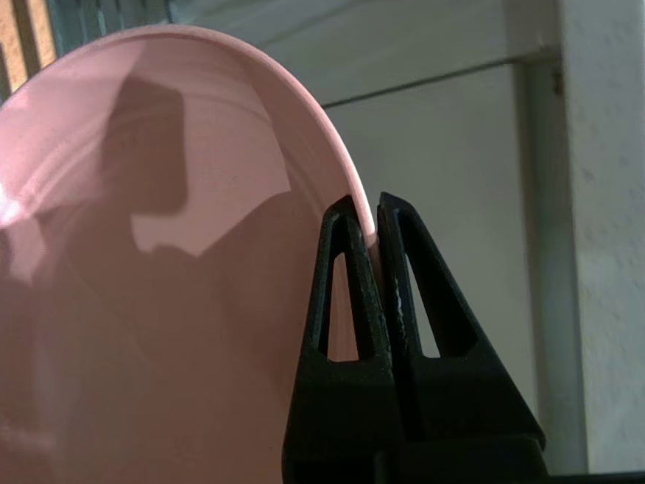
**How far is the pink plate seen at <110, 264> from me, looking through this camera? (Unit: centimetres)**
Somewhere near 19.3 centimetres.

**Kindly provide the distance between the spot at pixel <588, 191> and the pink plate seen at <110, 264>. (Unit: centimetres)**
Somewhere around 23.2 centimetres.

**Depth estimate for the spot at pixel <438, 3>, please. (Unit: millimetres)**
The camera is 316 millimetres from the spot at pixel <438, 3>.

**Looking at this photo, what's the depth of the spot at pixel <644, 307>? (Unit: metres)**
Roughly 0.237 metres from the viewpoint.

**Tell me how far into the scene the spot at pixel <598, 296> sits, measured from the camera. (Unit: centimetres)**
25.2 centimetres.

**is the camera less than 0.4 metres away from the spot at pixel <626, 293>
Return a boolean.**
True

